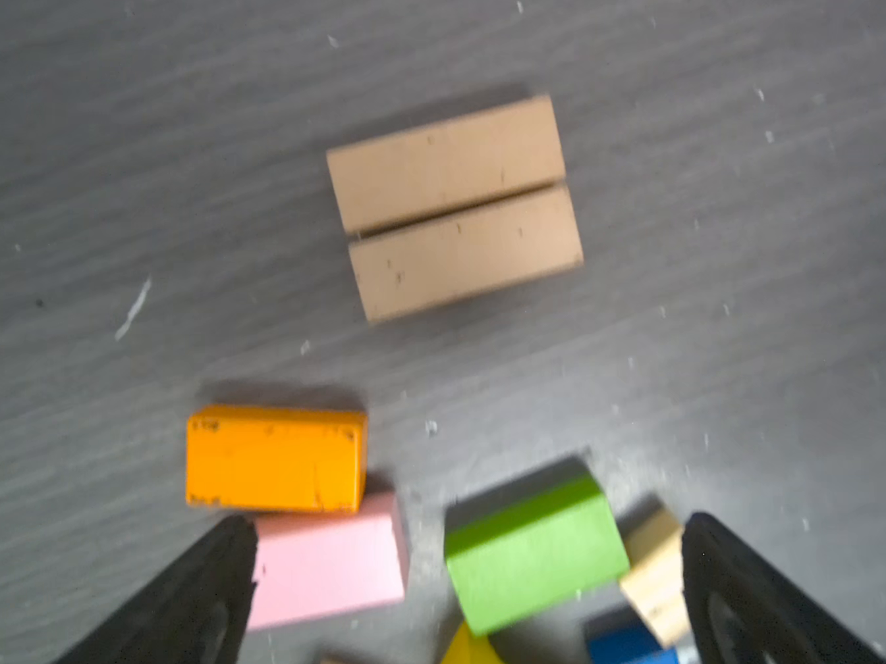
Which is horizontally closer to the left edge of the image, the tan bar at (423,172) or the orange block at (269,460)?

the orange block

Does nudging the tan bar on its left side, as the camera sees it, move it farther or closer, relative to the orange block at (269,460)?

farther

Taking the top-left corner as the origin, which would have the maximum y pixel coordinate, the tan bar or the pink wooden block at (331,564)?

the pink wooden block

